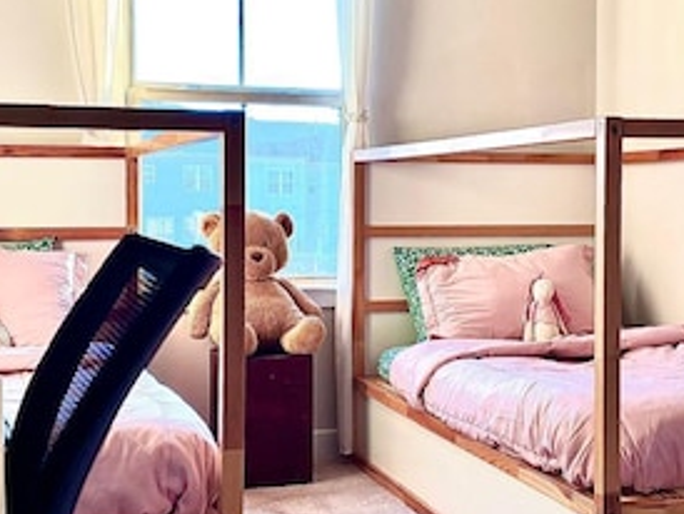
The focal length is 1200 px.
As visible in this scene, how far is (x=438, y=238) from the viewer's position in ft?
14.8

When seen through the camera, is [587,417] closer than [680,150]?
Yes

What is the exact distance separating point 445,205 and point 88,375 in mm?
3590

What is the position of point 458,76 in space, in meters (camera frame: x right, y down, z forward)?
(0.44, -0.69, 4.55)

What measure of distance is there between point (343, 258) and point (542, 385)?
146 centimetres

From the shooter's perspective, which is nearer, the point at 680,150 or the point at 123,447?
the point at 123,447

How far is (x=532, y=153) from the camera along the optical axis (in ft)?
15.1

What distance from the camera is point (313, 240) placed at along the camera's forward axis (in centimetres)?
453

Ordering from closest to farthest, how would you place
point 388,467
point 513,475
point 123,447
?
point 123,447, point 513,475, point 388,467

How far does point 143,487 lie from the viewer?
92.0 inches

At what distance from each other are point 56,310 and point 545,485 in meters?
1.77

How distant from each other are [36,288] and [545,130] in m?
1.85

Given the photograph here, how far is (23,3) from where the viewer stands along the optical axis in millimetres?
4130

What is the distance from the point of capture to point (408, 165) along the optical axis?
4.51m

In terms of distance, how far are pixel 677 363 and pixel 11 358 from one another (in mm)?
1883

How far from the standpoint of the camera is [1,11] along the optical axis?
4.11 m

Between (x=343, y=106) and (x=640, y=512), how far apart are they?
221cm

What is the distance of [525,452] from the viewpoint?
298cm

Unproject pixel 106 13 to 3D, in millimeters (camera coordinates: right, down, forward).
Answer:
(-800, -829, 4102)

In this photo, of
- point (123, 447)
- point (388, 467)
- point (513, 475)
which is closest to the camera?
point (123, 447)

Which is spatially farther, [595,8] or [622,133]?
[595,8]

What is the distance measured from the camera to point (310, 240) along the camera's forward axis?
4530mm

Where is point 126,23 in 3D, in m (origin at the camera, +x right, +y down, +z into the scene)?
(-0.75, -0.82, 4.23)
